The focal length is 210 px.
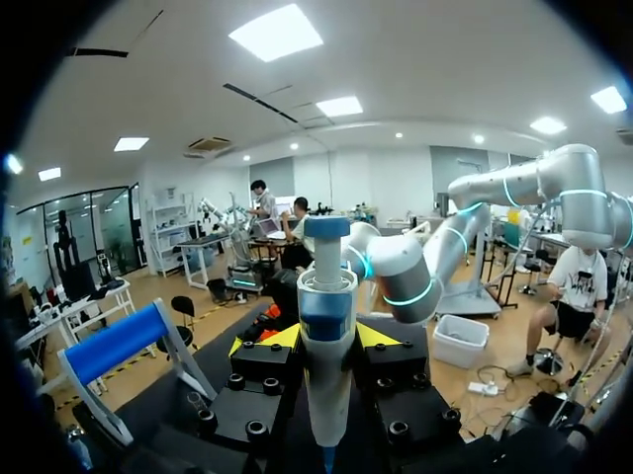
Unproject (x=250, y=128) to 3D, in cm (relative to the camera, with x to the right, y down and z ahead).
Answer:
(-134.0, -209.3, 312.8)

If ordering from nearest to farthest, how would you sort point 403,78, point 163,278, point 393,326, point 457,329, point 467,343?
point 393,326 → point 467,343 → point 457,329 → point 403,78 → point 163,278

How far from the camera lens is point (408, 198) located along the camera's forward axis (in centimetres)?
483.8

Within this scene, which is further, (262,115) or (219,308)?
(262,115)

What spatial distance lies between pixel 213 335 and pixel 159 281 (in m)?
2.568

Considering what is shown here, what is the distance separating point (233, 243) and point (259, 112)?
2016 mm

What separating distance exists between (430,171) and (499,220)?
2150mm

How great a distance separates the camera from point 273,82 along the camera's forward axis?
1.771m

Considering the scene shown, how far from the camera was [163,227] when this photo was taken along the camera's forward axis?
11.568 feet

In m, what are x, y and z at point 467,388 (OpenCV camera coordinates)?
(0.960, 0.970, 0.936)

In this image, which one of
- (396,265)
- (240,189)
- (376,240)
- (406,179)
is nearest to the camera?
(396,265)

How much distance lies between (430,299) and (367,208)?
156.51 inches

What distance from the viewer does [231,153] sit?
13.291 ft

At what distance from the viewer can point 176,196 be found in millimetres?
3904

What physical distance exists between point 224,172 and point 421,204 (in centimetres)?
548.3

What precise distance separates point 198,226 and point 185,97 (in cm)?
358.4

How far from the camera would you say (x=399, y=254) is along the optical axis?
32.3cm

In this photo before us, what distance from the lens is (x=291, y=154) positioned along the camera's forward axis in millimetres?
5346

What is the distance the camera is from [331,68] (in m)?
1.608

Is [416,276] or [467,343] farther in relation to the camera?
[467,343]

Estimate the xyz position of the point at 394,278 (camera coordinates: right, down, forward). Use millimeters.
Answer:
(112, 54, 333)

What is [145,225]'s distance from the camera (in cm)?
332.6

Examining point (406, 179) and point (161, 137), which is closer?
point (161, 137)
